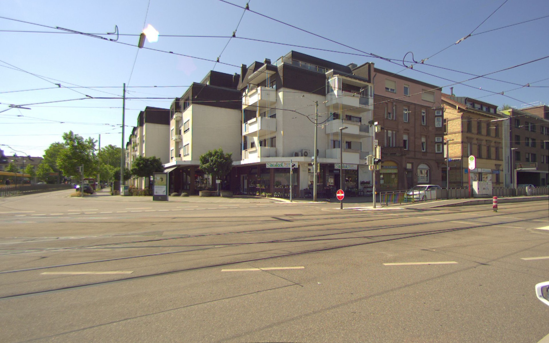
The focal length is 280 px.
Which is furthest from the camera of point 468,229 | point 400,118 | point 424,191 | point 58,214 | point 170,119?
point 170,119

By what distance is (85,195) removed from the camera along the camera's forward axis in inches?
1211

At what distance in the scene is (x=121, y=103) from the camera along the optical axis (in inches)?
1235

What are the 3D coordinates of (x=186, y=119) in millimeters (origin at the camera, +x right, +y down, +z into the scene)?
(-10975, -6242, 34146)

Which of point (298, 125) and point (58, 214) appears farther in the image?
point (298, 125)

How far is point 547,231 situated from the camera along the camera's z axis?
829 centimetres

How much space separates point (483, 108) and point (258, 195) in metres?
45.0

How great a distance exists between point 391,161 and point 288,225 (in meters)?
27.1

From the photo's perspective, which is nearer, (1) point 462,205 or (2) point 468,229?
(2) point 468,229

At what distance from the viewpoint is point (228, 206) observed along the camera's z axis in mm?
17922

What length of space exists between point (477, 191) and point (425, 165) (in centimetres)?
1389

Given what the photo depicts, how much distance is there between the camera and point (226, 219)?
11.1 metres

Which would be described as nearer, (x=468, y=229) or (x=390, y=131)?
(x=468, y=229)

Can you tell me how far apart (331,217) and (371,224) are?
7.62 ft

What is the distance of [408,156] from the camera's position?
119 feet

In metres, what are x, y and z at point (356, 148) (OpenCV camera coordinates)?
(8.15, -2.43, 28.84)

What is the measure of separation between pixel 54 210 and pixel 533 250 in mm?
19353

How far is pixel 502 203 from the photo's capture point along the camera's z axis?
18.9 metres

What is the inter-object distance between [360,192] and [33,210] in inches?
1102

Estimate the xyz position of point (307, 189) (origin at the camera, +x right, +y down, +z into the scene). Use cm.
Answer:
(300, 147, 2720)

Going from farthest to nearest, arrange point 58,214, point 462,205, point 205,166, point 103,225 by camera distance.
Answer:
point 205,166 > point 462,205 > point 58,214 > point 103,225

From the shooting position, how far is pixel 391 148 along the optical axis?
33.1 metres

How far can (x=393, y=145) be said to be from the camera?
108 ft
